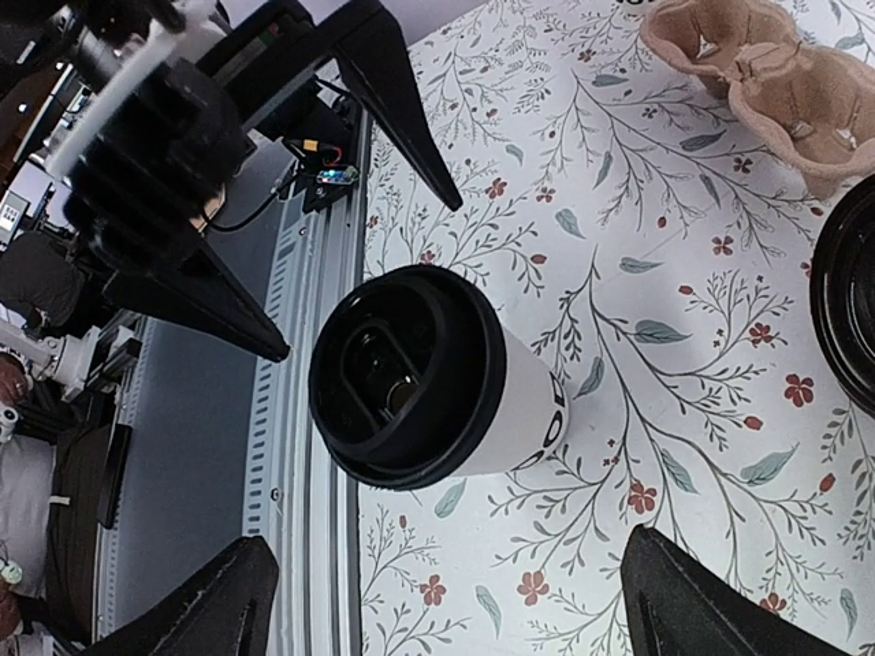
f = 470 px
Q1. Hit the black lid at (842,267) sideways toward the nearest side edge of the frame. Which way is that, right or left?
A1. right

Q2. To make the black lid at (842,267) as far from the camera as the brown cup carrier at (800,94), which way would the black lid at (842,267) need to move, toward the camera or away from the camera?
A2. away from the camera

